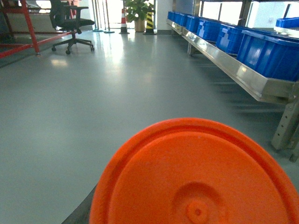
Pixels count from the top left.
* **depth to the point at [156, 166] (mm):** 81
* **depth to the point at [190, 209] (mm):** 77
* **depth to the point at [227, 70] (mm):** 1128
